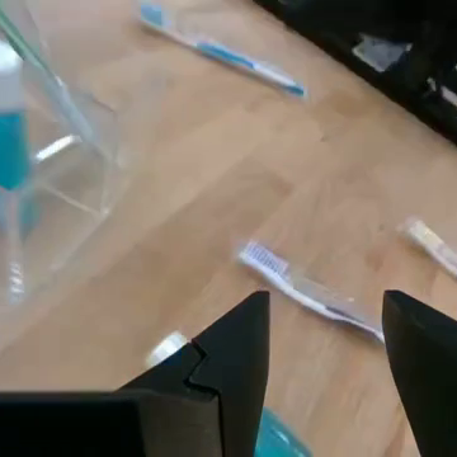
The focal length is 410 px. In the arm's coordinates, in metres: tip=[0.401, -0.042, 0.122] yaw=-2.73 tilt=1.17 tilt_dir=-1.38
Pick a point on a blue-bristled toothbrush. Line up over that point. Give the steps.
Blue-bristled toothbrush: at (245, 64)
Where the gripper would land: (186, 442)
Offset right in the picture ≈ -0.006 m, ignoring height (the point only appears right of the landing spot because of the viewpoint)
Offset up in the picture ≈ 0.357 m
Picture right, in the arm's axes = (cos(yaw), sin(yaw)) = (cos(-2.73), sin(-2.73)) = (-0.916, -0.400)
Picture up, in the arm's axes = (-sin(yaw), cos(yaw)) = (0.400, -0.916)
Move = offset right × picture right + offset up × picture up = -0.006 × (-0.916, -0.400) + 0.357 × (0.400, -0.916) = (0.148, -0.325) m
New position = tip + move = (0.401, -0.042) + (0.148, -0.325) = (0.549, -0.367) m
Distance to move = √(0.148² + (-0.325)²) = 0.357 m
Lined up before moving (within 0.02 m)? 0.357 ≥ 0.02, so no
